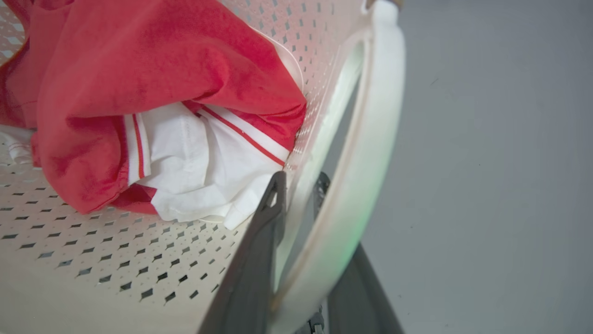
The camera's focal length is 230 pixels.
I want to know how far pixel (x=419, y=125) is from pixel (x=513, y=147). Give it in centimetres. Approximately 20.6 centimetres
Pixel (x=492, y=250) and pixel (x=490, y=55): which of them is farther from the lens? Pixel (x=490, y=55)
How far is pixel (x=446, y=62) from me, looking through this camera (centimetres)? Approximately 45.0 centimetres
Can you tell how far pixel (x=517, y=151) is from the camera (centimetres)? Approximately 44.8 centimetres
